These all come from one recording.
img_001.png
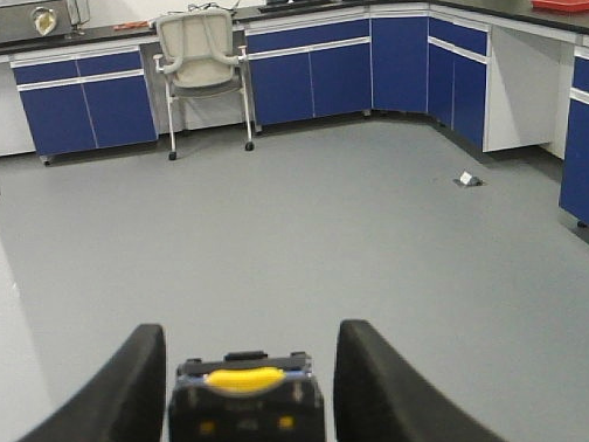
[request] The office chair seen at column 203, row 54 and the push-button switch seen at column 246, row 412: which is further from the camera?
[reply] the office chair
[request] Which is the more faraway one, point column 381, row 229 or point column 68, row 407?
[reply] point column 381, row 229
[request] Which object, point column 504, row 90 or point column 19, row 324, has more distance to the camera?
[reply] point column 504, row 90
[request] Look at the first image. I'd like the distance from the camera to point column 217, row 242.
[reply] 8.2 ft
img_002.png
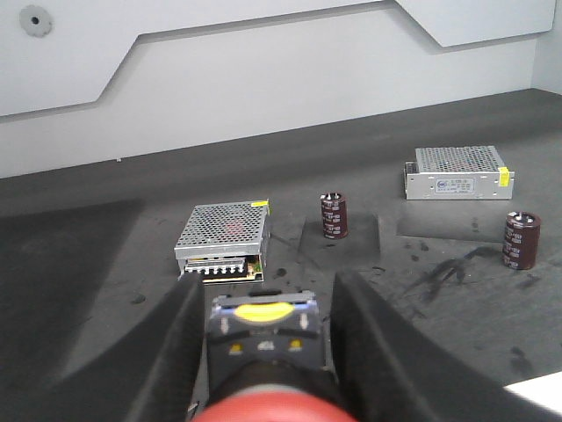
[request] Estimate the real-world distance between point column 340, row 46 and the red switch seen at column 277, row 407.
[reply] 3.0 ft
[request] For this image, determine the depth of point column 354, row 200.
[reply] 2.0 ft
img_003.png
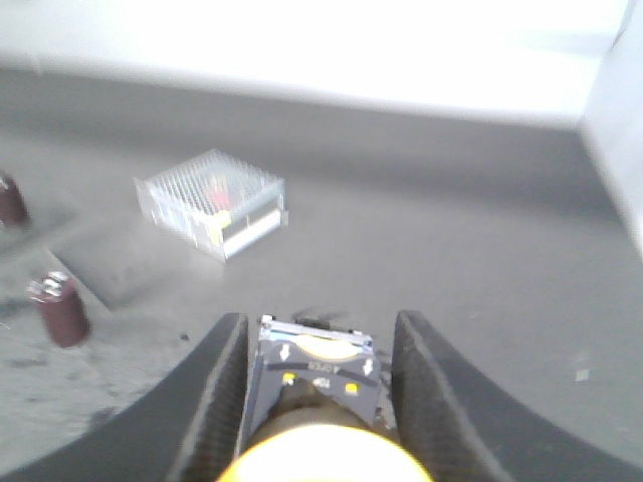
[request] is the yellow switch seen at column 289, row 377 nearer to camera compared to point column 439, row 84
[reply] yes
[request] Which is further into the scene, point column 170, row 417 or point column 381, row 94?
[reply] point column 381, row 94
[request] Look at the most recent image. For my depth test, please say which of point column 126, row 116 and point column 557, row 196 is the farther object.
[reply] point column 126, row 116
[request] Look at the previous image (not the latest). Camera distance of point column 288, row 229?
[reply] 1.9 ft
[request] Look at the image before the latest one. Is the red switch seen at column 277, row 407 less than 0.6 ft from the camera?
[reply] yes
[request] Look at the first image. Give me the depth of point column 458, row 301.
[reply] 6.4 ft
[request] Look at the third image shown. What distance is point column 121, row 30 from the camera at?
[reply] 2.9 ft
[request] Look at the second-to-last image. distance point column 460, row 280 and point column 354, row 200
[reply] 0.7 ft
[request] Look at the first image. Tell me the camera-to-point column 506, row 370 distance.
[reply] 5.4 ft
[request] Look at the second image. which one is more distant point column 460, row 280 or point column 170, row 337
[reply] point column 460, row 280
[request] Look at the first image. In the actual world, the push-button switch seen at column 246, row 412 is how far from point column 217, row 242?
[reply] 7.9 ft
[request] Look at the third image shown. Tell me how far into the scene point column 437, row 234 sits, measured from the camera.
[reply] 1.8 ft
